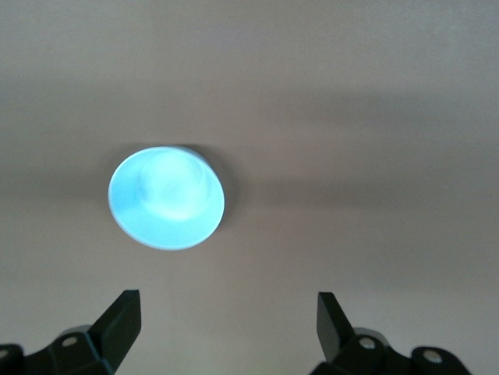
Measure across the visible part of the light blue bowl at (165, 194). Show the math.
Actual size ≈ 11.6 cm
Edge pixels: (166, 147), (166, 249)
Size in the image = 249 - 147 = 102 px
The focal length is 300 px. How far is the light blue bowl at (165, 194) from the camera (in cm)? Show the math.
Depth = focal length × actual size / size in the image = 300 × 11.6 / 102 = 34.1 cm
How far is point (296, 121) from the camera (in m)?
0.331
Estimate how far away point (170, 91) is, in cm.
31.4
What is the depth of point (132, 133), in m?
0.331
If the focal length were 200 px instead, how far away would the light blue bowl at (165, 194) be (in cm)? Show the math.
Depth = focal length × actual size / size in the image = 200 × 11.6 / 102 = 22.7 cm
